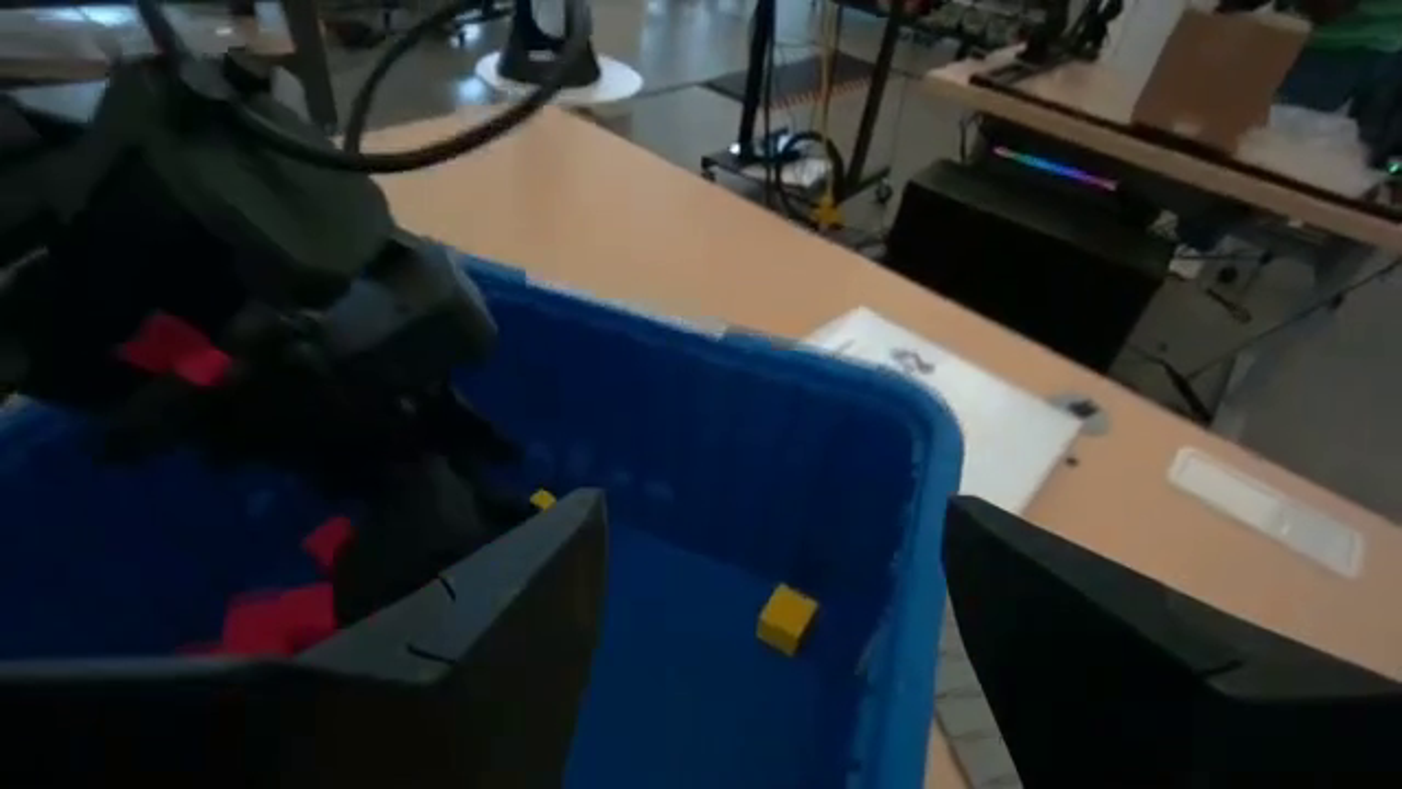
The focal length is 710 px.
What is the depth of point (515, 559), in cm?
7.9
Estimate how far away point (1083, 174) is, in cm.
188.2
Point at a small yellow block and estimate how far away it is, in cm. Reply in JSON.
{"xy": [785, 616], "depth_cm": 47.8}
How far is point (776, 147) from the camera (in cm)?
245.3
